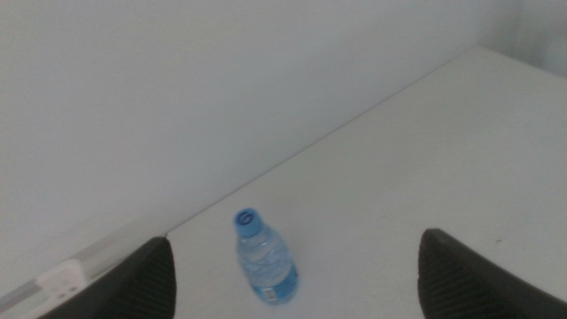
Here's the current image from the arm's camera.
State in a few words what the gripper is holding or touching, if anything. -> Nothing, it's empty
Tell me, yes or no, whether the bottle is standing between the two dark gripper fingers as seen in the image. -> Yes, it is
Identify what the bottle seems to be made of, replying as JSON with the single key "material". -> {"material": "plastic"}
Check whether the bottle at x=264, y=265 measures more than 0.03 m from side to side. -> yes
